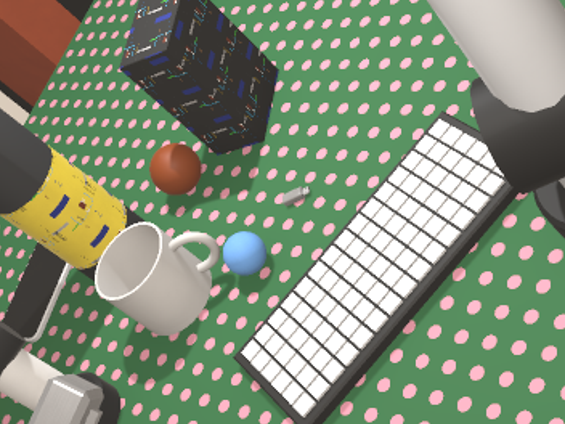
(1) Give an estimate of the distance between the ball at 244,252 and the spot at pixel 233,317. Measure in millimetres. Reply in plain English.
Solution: The distance is about 66 millimetres.
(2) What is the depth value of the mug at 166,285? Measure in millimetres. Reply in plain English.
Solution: Somewhere near 1159 millimetres.
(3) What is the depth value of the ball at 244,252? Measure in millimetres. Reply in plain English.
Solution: Depth: 1147 millimetres.
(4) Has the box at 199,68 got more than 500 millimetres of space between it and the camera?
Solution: yes
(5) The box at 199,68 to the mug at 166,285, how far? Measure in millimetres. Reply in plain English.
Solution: Straight line: 225 millimetres.
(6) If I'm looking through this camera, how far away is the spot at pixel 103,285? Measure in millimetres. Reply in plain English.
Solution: The depth is 1198 millimetres.
